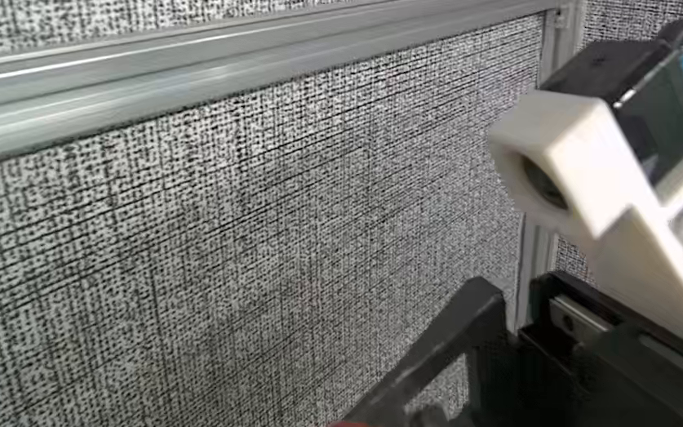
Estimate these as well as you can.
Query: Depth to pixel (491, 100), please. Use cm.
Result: The depth is 55 cm.
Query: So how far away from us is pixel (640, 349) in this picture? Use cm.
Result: It's 14 cm away.
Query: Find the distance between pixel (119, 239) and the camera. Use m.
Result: 0.31 m.
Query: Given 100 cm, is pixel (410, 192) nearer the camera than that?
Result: Yes
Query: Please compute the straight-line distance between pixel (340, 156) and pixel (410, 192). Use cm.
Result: 11 cm or so.
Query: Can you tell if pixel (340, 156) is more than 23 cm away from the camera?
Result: Yes
